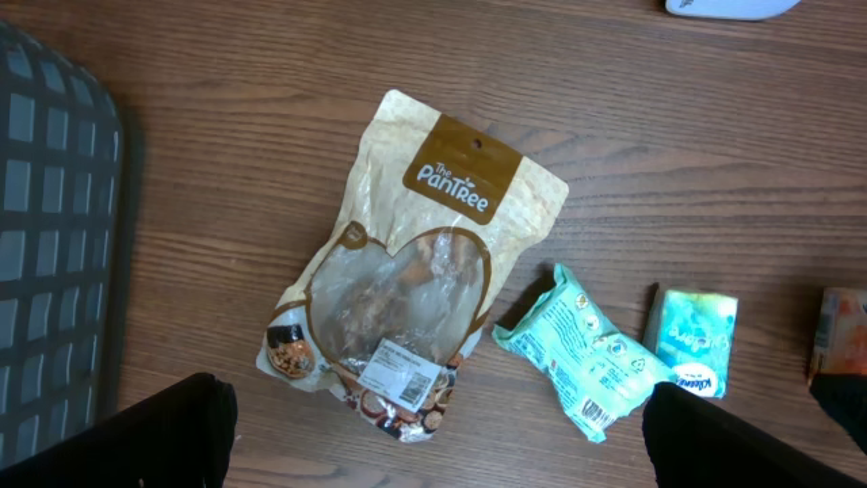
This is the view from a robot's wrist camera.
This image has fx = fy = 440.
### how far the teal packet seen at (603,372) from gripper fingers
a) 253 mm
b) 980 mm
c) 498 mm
a)

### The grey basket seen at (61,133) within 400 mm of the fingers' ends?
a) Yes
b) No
a)

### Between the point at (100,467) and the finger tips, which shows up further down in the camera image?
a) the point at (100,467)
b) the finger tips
a)

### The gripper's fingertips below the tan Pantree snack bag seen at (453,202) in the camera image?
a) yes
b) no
a)

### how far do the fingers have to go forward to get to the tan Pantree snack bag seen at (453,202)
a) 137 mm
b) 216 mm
b)

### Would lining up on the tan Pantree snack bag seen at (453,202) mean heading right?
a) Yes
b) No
a)

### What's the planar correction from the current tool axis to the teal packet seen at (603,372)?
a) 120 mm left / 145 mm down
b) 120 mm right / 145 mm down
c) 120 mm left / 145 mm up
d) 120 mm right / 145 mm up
b)

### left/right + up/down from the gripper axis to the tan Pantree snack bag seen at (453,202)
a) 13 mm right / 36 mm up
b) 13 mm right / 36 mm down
b)

